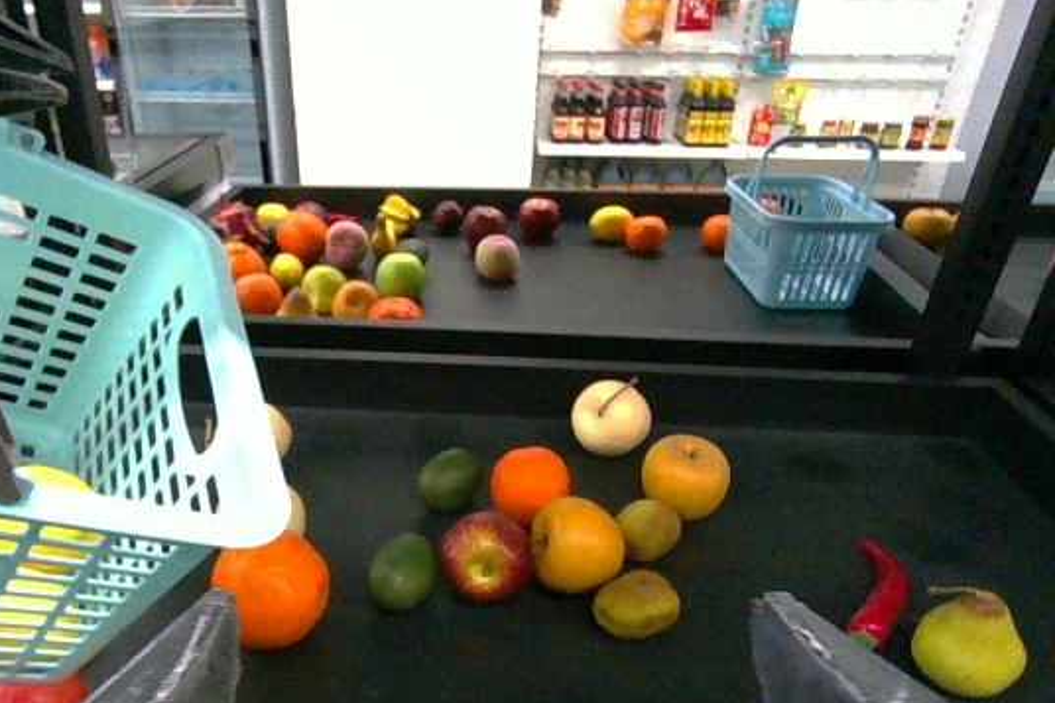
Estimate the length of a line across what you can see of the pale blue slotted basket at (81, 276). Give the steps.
Actual size ≈ 31.3 cm
Edge pixels: (42, 150), (42, 678)
Apparent size = 678 - 150 = 528 px
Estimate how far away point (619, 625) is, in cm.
66.6
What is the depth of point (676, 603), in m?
0.671
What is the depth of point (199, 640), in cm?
8.7
